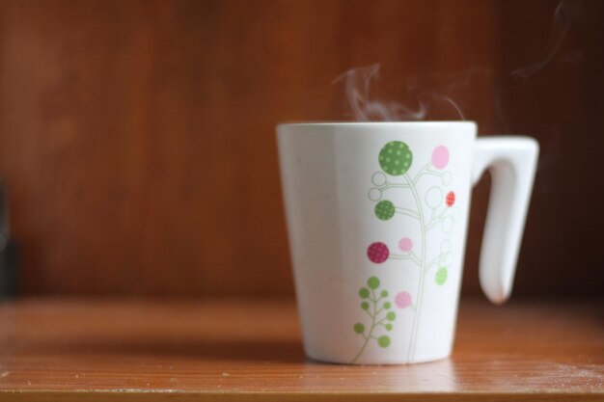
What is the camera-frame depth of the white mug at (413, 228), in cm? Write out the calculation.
Edges: (279, 170), (536, 170)
True size across the view ~ 10.4 cm
Size in pixels = 536 - 279 = 257 px
Focal length ~ 2110 px
Distance = focal length * true size / size in pixels = 2110 * 10.4 / 257 = 85.4 cm
